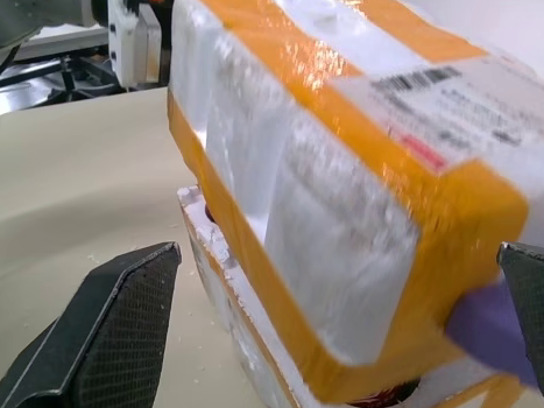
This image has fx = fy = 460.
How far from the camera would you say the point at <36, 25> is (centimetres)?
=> The camera is 37 cm from the point at <36, 25>.
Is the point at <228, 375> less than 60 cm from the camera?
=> yes
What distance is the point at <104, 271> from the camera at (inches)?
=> 3 in from the camera.
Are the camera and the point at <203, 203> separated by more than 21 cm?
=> yes
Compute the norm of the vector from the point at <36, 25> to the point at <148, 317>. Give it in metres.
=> My estimate is 0.37 m.
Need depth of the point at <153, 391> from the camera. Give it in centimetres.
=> 8 cm.
